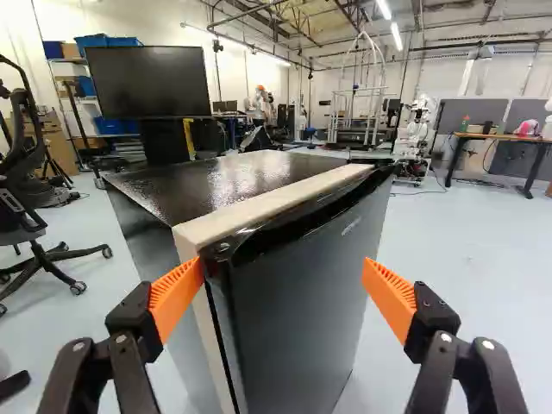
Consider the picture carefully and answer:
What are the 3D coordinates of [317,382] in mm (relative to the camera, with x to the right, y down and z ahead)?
(70, 353, 432)

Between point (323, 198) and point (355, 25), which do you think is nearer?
point (323, 198)

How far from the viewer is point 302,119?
8.704 meters

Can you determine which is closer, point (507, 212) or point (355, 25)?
point (507, 212)

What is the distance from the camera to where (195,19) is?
16.411ft

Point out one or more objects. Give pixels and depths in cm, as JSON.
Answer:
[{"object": "pale strip", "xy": [272, 203], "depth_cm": 25.5}]

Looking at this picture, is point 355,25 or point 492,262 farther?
point 355,25

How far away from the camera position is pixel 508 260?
4.758ft

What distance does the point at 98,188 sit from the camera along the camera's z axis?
2.987 metres

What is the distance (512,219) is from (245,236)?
2.991m

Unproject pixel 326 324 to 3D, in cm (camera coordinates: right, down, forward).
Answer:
(7.5, 19.5, 36.8)

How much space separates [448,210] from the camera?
224.9 centimetres

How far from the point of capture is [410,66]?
6971 mm

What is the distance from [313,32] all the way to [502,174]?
301.34 inches

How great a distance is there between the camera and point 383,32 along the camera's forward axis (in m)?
6.454

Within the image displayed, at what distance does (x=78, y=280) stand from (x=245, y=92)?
7254 millimetres

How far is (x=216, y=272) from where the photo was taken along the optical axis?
16.6 cm

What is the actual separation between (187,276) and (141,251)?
250mm
